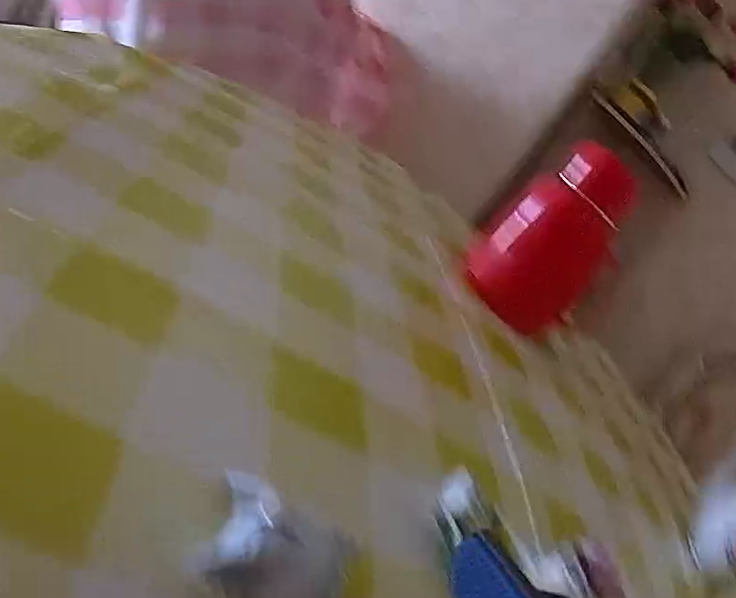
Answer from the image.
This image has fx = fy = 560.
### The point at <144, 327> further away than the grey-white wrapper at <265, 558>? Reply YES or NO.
YES

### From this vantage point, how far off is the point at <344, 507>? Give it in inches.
9.1 inches

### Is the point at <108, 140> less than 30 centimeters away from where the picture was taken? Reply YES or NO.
NO

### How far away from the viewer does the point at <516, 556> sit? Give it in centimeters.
29.4 centimeters

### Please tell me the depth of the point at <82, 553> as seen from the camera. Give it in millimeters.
137 millimeters

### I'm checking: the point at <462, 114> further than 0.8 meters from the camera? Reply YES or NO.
YES

